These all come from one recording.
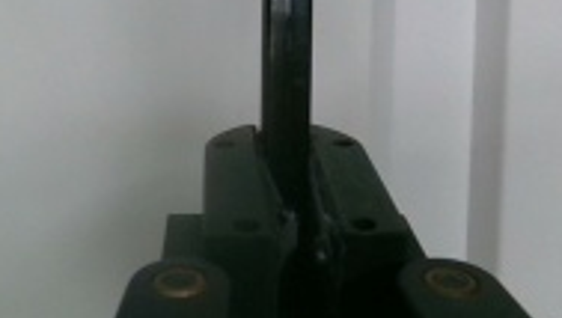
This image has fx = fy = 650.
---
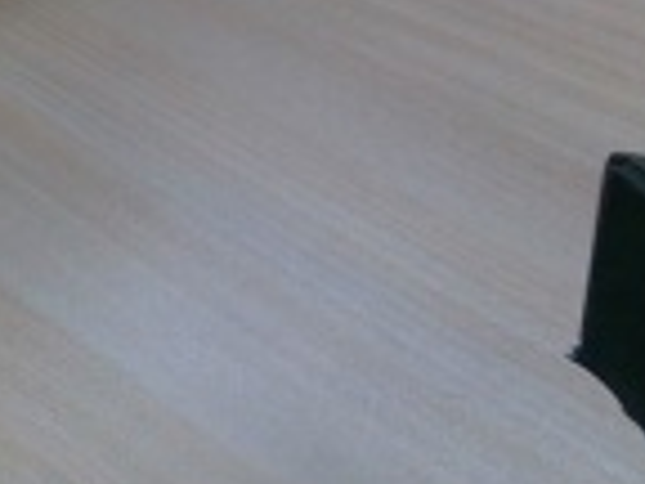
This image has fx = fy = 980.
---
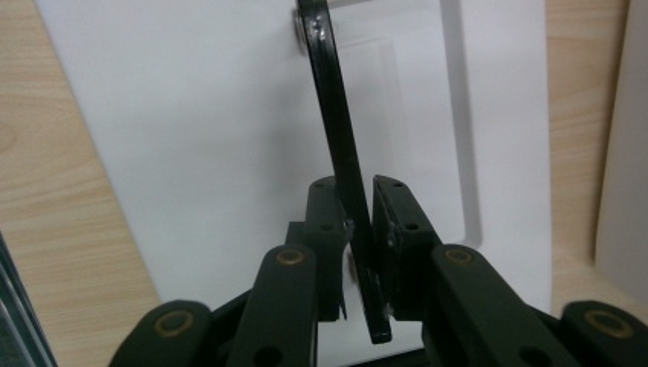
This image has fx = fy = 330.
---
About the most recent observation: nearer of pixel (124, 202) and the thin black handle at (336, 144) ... the thin black handle at (336, 144)
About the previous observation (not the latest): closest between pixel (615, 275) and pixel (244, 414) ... pixel (615, 275)
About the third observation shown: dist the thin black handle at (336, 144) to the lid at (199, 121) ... 6 centimetres
